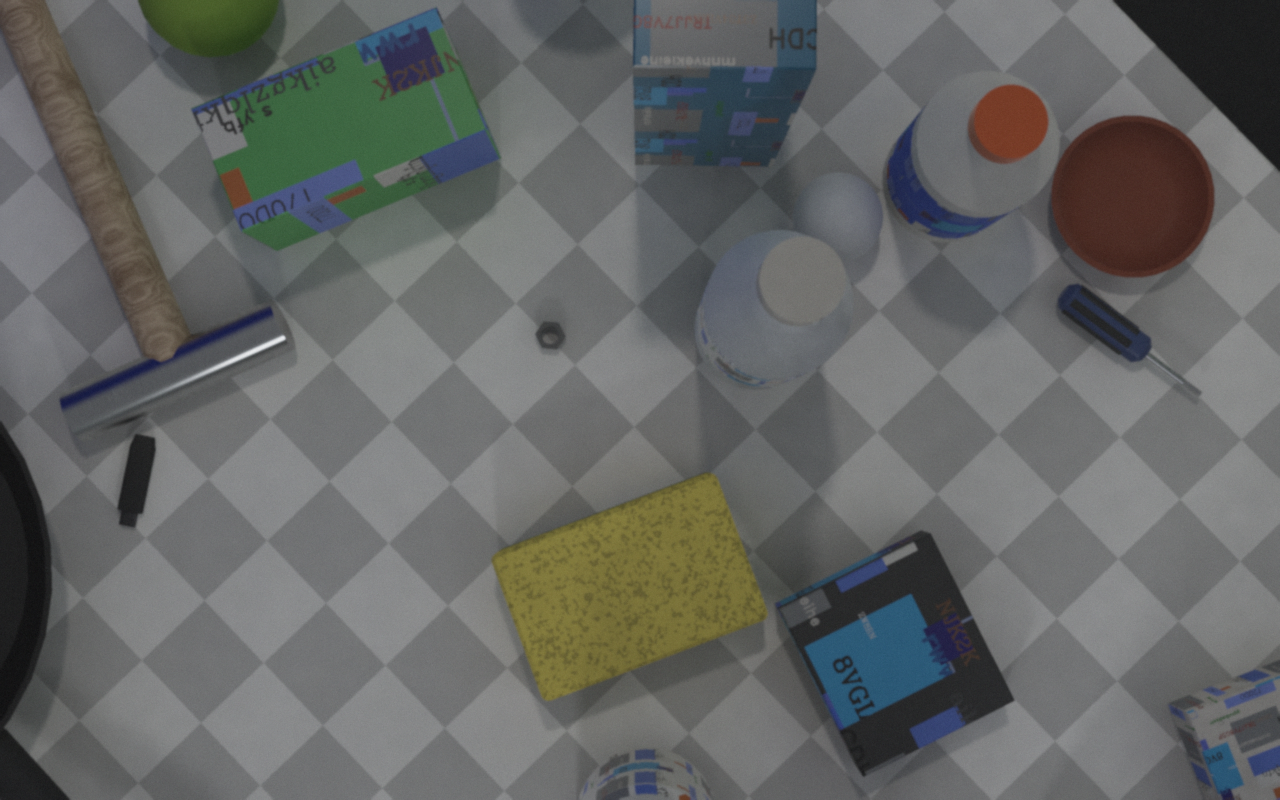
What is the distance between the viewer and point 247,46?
765mm

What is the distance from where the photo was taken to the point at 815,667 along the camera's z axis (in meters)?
0.753

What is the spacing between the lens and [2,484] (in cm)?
78.1

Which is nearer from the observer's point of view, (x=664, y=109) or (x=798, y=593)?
(x=664, y=109)

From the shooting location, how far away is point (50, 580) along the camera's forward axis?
0.738 m

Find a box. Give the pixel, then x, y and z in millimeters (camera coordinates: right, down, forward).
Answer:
(719,78), at (30, -121, 601)

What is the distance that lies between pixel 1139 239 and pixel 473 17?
1.132 ft

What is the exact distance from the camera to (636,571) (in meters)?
0.745

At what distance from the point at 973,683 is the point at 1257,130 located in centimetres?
114.8

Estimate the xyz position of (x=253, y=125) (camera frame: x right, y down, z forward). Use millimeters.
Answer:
(-173, -123, 718)

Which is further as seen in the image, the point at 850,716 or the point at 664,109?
the point at 850,716

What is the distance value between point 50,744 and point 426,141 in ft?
1.143

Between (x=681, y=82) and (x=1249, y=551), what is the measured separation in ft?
1.262

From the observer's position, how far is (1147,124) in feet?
2.537

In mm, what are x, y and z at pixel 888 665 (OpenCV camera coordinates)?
(117, 125, 753)

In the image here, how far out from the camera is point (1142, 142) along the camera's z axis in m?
0.782

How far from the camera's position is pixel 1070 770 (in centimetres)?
78.0
